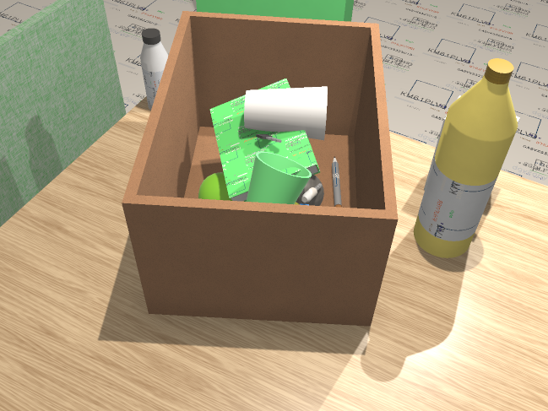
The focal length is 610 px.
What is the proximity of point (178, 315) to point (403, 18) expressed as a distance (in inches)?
88.88

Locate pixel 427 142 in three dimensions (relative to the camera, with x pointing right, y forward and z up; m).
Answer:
(0.550, 2.160, 0.227)

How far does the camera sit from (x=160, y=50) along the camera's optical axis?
1.034 m

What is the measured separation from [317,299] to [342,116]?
1.277 feet

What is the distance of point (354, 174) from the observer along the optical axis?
1.015 meters

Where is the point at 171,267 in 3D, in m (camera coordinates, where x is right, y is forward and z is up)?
(-0.124, 0.748, -0.075)

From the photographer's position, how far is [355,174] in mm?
1015

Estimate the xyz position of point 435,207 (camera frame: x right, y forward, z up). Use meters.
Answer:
(0.226, 0.845, -0.002)

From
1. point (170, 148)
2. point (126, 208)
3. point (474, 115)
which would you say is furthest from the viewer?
point (170, 148)

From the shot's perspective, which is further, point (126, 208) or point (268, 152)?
point (268, 152)

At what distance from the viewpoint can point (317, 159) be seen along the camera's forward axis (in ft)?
3.405

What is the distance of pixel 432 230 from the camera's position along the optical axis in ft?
2.868

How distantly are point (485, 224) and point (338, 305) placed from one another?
1.032 ft

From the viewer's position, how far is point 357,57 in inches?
37.84

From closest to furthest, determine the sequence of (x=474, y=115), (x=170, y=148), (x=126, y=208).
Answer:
(x=126, y=208) → (x=474, y=115) → (x=170, y=148)

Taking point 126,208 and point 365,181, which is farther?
point 365,181

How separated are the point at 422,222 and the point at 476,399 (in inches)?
10.21

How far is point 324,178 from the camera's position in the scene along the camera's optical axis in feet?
3.302

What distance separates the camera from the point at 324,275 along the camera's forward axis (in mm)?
742

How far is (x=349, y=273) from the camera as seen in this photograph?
2.417ft

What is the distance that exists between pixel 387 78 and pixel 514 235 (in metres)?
1.585

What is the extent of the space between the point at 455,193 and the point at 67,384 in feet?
1.806
